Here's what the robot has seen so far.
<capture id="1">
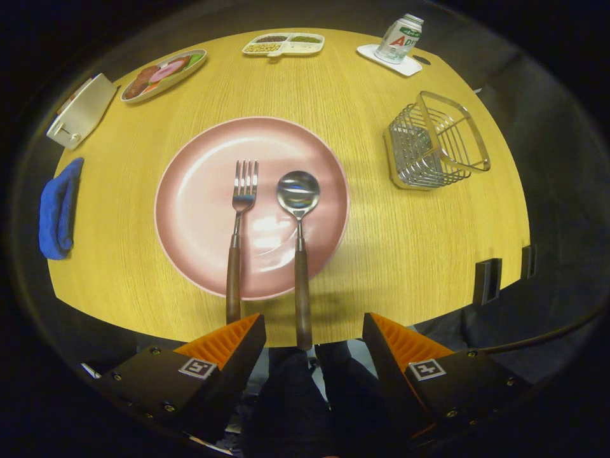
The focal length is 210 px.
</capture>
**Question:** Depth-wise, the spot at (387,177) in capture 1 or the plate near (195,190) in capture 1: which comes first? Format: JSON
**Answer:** {"value": "plate near (195,190) in capture 1"}

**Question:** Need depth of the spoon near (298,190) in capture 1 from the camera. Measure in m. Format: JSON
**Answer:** {"value_m": 0.203}

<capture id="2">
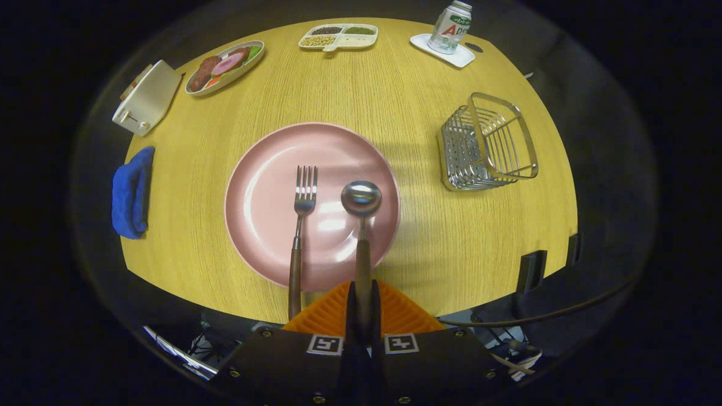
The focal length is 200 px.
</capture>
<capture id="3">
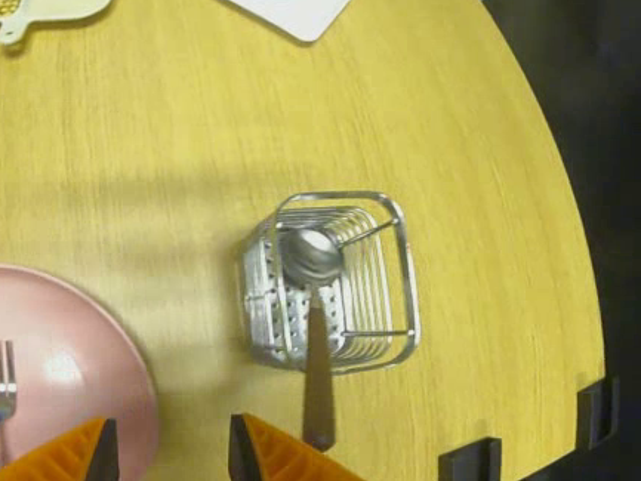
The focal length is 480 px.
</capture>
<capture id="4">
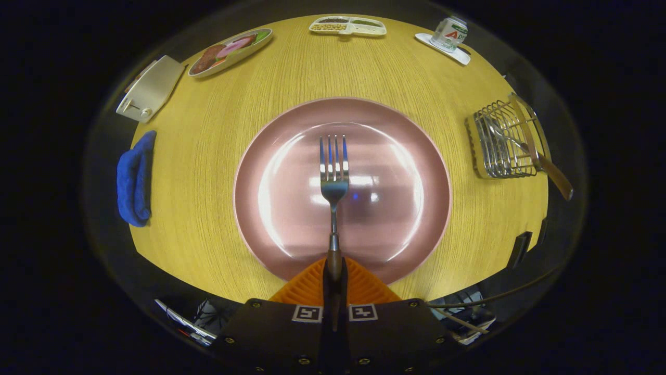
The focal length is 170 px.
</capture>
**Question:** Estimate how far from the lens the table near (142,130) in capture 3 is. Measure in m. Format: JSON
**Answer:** {"value_m": 0.324}

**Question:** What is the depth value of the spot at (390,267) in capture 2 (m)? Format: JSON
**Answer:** {"value_m": 0.218}

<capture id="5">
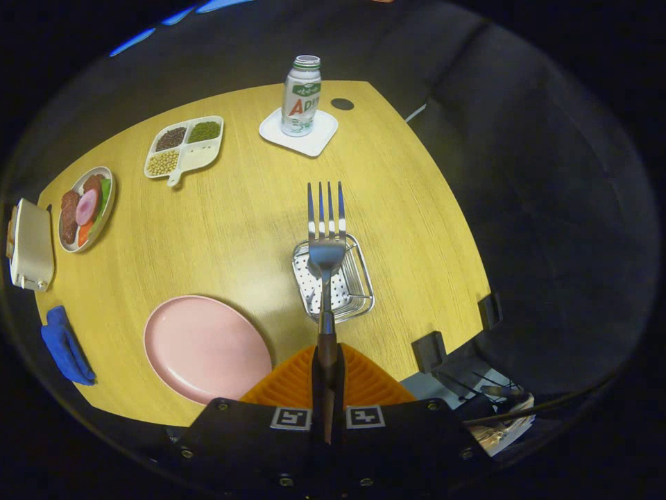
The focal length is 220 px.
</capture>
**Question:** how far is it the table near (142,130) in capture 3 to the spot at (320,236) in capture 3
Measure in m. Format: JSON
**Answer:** {"value_m": 0.157}

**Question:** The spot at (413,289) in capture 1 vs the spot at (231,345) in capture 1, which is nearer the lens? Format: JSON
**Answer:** {"value": "spot at (231,345) in capture 1"}

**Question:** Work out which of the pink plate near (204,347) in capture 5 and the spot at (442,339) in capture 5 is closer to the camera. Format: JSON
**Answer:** {"value": "pink plate near (204,347) in capture 5"}

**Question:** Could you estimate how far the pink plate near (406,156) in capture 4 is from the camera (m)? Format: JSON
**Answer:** {"value_m": 0.154}

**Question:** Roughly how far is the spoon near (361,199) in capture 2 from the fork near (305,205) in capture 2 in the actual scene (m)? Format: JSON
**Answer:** {"value_m": 0.064}

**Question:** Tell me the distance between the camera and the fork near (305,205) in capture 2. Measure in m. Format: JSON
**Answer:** {"value_m": 0.213}

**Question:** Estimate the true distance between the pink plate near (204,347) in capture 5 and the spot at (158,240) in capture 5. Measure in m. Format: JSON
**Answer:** {"value_m": 0.205}

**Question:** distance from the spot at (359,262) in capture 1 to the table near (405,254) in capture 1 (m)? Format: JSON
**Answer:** {"value_m": 0.059}

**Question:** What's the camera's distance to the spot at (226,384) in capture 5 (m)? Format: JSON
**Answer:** {"value_m": 0.244}

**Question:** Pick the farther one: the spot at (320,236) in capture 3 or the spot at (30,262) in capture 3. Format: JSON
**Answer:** {"value": "spot at (320,236) in capture 3"}

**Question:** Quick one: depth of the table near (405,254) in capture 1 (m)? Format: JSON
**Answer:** {"value_m": 0.219}

